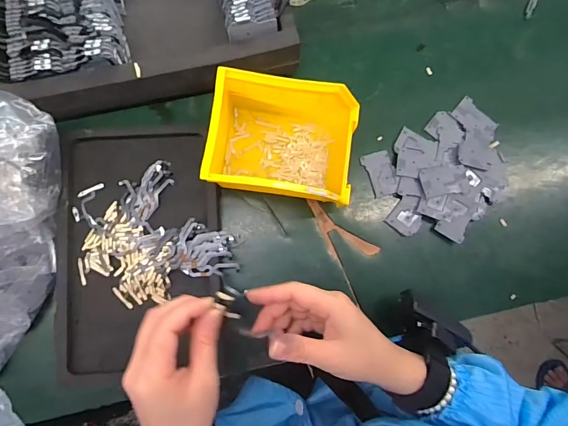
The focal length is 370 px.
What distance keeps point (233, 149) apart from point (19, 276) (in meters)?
0.235

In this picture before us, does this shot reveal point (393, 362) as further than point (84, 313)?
No

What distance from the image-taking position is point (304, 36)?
0.405 metres

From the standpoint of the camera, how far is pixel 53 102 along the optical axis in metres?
0.335

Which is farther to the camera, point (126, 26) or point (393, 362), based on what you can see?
point (126, 26)

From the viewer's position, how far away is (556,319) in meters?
0.948

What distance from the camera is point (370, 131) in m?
0.406

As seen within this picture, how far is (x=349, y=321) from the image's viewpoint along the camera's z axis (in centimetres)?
29.2

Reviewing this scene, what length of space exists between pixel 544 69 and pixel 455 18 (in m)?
0.115

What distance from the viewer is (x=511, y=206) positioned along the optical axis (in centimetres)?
39.6

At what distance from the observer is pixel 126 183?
367 millimetres

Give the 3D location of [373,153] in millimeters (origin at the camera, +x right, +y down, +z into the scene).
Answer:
(98, -64, 401)

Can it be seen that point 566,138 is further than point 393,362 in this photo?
Yes

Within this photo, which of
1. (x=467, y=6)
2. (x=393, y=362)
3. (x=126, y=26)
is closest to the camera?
(x=393, y=362)

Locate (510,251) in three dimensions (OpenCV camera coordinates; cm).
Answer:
(24.0, 4.0, 39.0)

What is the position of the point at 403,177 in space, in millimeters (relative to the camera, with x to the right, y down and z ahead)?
(127, -38, 393)

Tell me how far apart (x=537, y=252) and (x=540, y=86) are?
0.185 metres

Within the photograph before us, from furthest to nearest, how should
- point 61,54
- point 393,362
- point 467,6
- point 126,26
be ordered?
point 467,6 → point 126,26 → point 61,54 → point 393,362

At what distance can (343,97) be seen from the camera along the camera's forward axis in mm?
349

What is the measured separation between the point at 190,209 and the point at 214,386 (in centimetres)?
16.8

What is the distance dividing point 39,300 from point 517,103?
0.542 meters

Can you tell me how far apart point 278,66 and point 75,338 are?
332 millimetres

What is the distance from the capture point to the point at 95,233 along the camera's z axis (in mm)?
363
